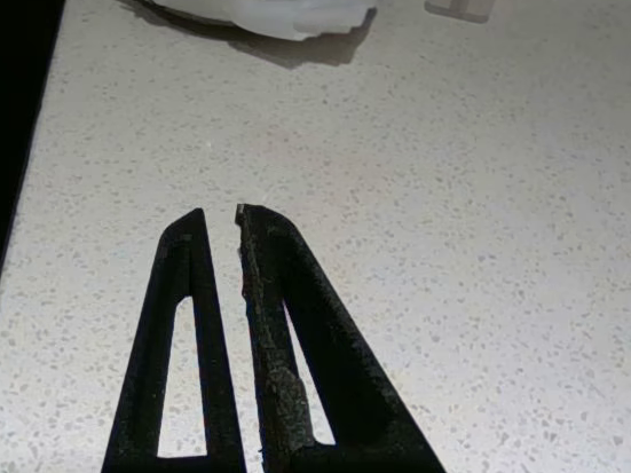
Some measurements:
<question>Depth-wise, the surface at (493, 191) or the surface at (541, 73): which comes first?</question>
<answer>the surface at (493, 191)</answer>
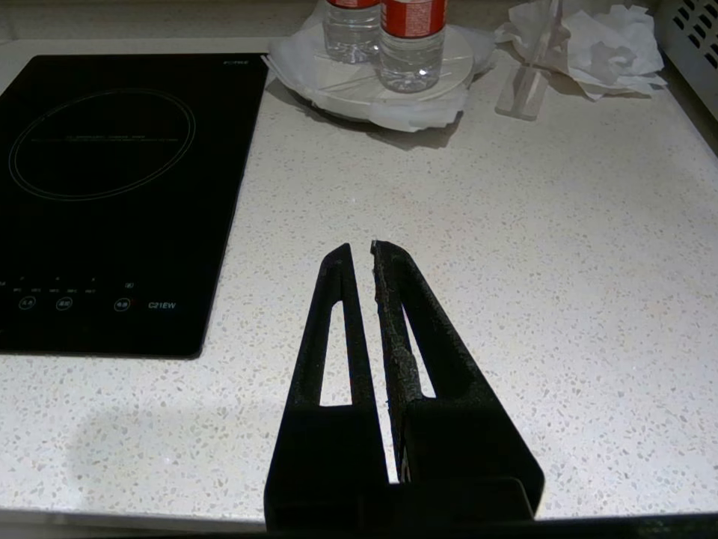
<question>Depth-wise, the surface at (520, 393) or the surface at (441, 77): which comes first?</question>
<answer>the surface at (520, 393)</answer>
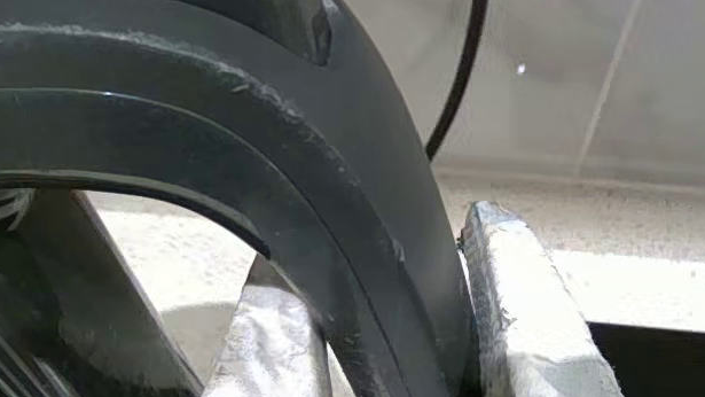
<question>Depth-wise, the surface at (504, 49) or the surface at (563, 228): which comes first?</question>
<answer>the surface at (504, 49)</answer>
